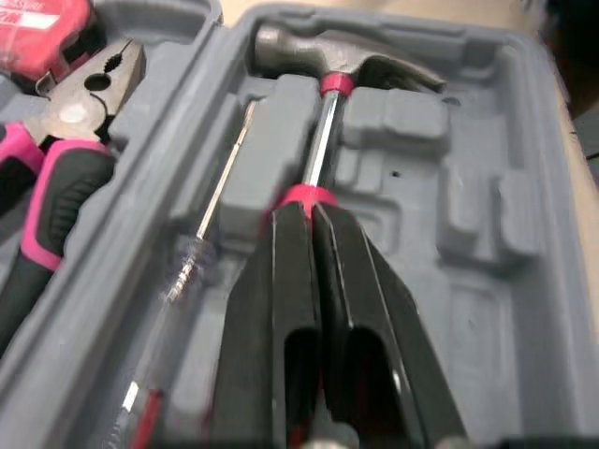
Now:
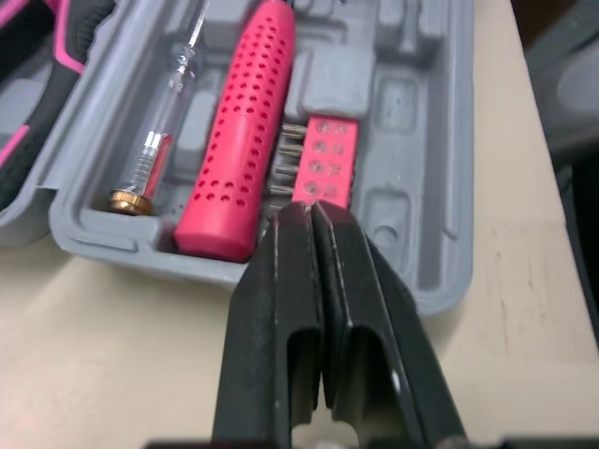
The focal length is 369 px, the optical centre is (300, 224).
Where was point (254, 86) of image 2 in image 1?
hidden
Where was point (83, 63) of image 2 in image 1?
[59, 256]
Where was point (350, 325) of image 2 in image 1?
on the gripper
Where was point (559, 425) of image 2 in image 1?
out of view
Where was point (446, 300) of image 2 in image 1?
out of view
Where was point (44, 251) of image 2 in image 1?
out of view
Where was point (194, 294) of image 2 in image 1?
out of view
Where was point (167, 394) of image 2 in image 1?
out of view
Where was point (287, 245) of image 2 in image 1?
on the gripper
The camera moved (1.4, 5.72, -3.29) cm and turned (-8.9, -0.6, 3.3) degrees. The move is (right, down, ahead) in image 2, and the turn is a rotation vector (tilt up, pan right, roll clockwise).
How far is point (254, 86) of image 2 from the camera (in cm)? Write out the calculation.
In image 1: hidden, so can't triangulate
Estimated depth ~ 12.3 cm
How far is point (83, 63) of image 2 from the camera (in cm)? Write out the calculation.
In image 1: (59, 256)
Lens distortion: small
Corrected for the turn = (59, 256) rotated by (8.9, 0.6, -3.3) degrees = (66, 212)
Shift in y = 212 - 63 = 149 px
Pixels from centre = 212 - 224 = -12 px
Depth = (focal length * move down - pixels from centre * move ahead) / shift = (369 * 5.72 - (-12) * (-3.29)) / 149 = (2110.68 - 39.48) / 149 = 2071.2 / 149 = 13.9 cm
